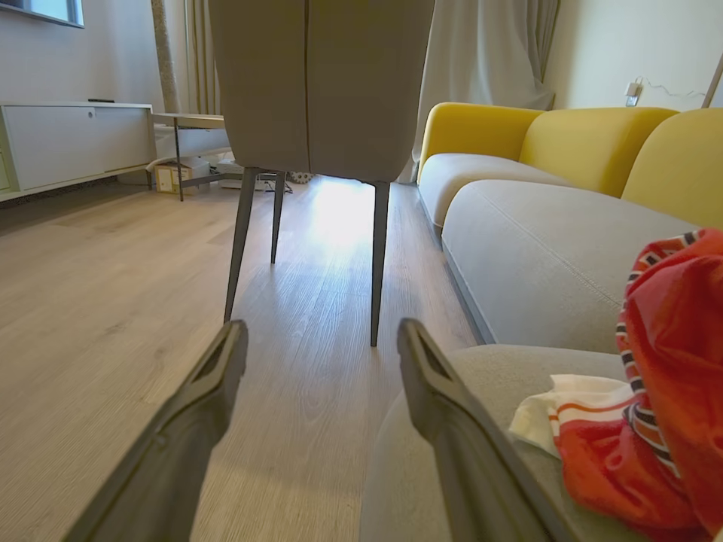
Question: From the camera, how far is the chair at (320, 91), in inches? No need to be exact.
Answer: About 26 inches.

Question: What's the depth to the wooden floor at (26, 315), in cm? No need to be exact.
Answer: Estimated at 85 centimeters.

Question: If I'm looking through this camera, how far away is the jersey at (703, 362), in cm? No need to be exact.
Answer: 16 centimeters or so.

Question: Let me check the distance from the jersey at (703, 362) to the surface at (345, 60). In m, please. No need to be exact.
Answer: Approximately 0.65 meters.

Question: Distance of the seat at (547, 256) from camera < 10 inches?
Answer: No.

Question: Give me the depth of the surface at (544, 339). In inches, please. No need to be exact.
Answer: About 24 inches.

